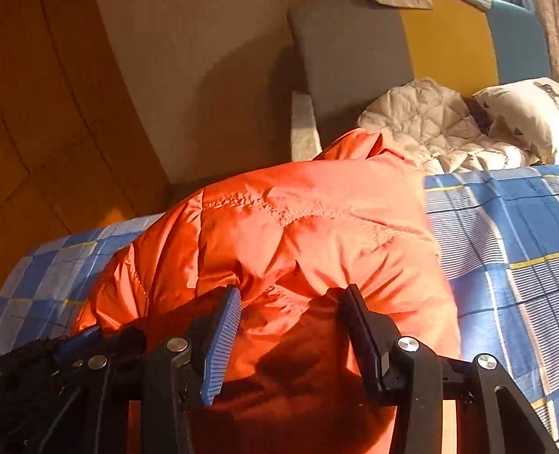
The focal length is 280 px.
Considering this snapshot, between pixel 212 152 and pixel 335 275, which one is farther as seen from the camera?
pixel 212 152

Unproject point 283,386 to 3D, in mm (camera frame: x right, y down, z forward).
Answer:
(1, 66, 101)

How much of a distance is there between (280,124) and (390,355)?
132.8 cm

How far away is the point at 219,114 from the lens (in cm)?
129.1

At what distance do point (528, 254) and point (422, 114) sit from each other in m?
0.56

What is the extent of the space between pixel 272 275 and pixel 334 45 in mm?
901

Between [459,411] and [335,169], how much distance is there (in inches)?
5.66

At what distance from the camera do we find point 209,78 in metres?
1.17

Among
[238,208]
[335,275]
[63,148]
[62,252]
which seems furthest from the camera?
[63,148]

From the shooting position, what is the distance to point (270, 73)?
1121mm

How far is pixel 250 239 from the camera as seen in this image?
0.14 m

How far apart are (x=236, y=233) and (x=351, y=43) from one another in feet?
2.93

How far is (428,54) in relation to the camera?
0.70 meters

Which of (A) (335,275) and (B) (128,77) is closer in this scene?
(A) (335,275)

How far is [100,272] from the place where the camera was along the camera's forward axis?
41.0cm

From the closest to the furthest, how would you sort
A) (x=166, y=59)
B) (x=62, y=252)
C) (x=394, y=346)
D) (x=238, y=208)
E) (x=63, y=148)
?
(x=394, y=346)
(x=238, y=208)
(x=62, y=252)
(x=63, y=148)
(x=166, y=59)

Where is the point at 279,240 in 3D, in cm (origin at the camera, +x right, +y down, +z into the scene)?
(0.0, 0.7, 13.8)

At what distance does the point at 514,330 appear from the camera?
17.7 centimetres

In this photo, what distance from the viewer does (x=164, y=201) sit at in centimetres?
153.2

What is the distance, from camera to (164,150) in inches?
57.73

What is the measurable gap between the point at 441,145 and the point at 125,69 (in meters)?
1.50

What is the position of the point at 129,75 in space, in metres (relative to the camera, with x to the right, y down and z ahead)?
(-0.807, -0.801, 1.159)

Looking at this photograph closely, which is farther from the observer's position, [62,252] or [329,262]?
[62,252]
